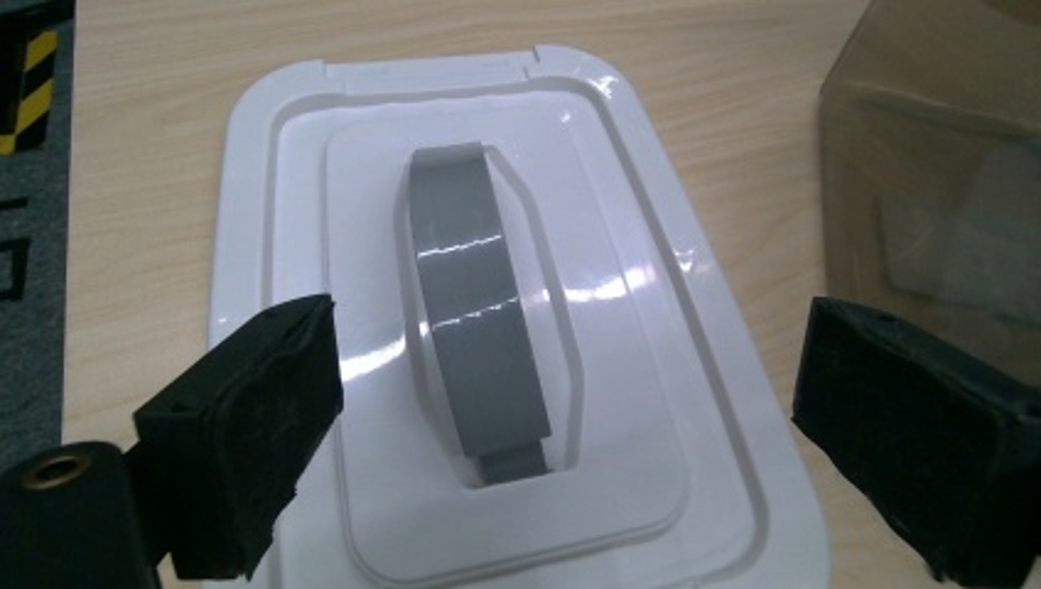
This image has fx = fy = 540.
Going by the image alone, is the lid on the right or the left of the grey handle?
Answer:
Right
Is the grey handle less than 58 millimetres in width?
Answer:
Yes
